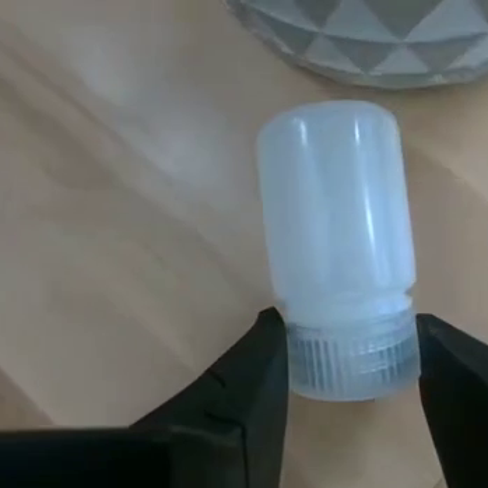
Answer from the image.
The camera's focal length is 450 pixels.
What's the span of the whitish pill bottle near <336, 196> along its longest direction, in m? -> 0.065
